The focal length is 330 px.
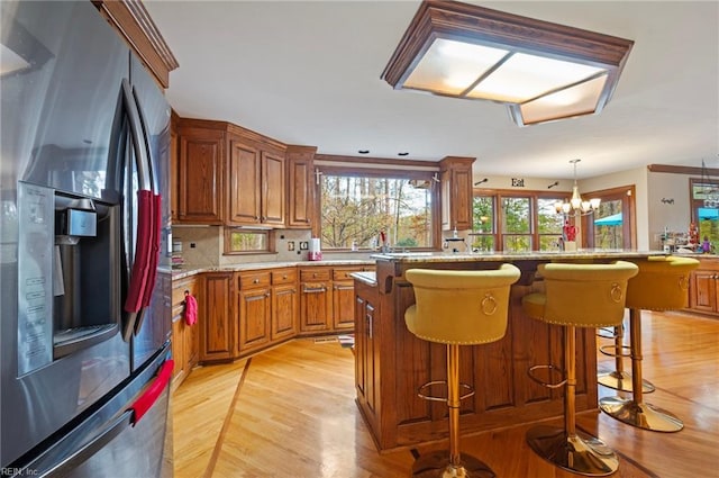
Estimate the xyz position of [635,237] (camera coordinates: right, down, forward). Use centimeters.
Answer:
(501, -2, 596)

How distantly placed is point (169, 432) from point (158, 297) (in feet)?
1.77

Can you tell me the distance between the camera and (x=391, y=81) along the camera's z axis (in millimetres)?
2332

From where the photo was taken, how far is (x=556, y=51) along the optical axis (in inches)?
75.3

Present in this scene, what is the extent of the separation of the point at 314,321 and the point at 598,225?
20.2 ft

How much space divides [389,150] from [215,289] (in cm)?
284

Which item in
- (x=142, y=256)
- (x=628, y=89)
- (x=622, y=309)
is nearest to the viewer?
(x=142, y=256)

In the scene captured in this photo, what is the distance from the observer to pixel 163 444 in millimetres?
1167

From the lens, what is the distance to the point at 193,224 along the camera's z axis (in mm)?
3363

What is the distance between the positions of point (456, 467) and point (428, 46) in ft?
7.20

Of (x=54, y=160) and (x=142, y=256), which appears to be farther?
(x=142, y=256)

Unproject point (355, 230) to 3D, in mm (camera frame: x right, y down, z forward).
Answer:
(-60, -136, 4969)

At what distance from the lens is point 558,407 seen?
2.17 meters

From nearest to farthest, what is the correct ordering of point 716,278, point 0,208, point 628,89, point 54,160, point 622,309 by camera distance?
point 0,208, point 54,160, point 622,309, point 628,89, point 716,278

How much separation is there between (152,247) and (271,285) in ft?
9.01

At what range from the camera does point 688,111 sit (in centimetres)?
330

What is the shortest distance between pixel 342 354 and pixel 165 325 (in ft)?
7.91

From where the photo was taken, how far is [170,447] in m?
1.27

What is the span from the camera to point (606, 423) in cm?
213

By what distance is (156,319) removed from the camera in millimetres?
1159

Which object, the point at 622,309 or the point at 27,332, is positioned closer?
the point at 27,332

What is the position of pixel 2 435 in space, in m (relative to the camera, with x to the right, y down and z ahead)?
(-0.64, 0.35, 0.59)
